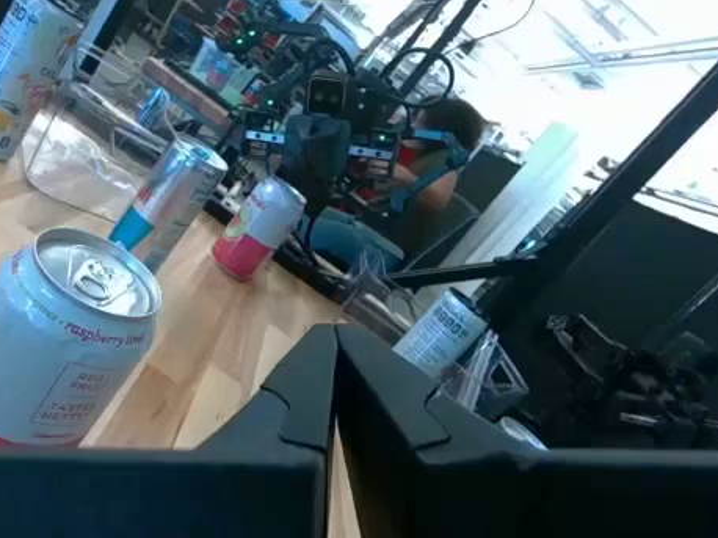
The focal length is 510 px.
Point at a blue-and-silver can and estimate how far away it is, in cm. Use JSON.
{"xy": [190, 168], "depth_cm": 40.3}
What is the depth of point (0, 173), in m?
0.463
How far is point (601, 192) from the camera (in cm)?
71.4
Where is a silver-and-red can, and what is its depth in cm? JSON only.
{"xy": [264, 223], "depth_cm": 58.8}
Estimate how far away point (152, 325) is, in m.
0.207
